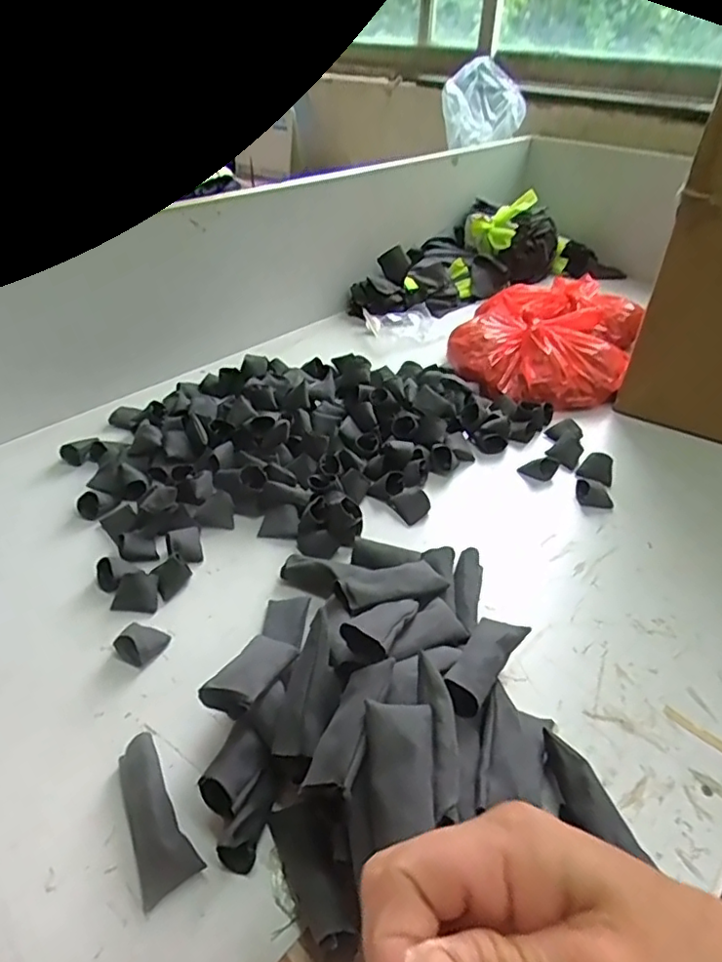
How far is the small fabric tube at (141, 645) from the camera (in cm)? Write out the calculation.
Edge pixels: (125, 663), (158, 629)
Physical size ≈ 4.3 cm
Size in pixels = √((158 - 125)² + (663 - 629)²) = 47 px
Focal length ≈ 600 px
Depth = focal length · physical size / size in pixels = 600 · 4.3 / 47 = 54.9 cm
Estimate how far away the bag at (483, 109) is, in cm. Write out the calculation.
Edge pixels: (482, 55), (482, 145)
Physical size ≈ 18.8 cm
Size in pixels = 145 - 55 = 90 px
Depth = focal length · physical size / size in pixels = 600 · 18.8 / 90 = 125.3 cm
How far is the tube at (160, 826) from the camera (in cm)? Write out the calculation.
Edge pixels: (145, 731), (175, 889)
Physical size ≈ 11.3 cm
Size in pixels = √((175 - 145)² + (889 - 731)²) = 161 px
Depth = focal length · physical size / size in pixels = 600 · 11.3 / 161 = 42.1 cm
